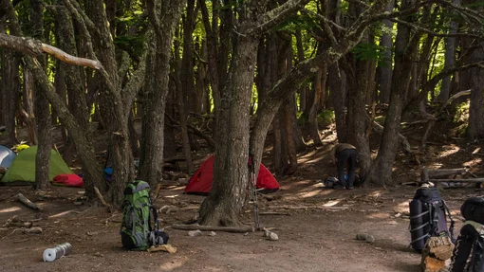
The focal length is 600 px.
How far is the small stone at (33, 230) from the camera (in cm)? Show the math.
Edges: (24, 230), (43, 230)
Physical size ≈ 31.9 cm
Size in the image = 43 - 24 = 19 px
Distance from the camera = focal length × physical size / size in the image = 600 × 31.9 / 19 = 1007.4 cm
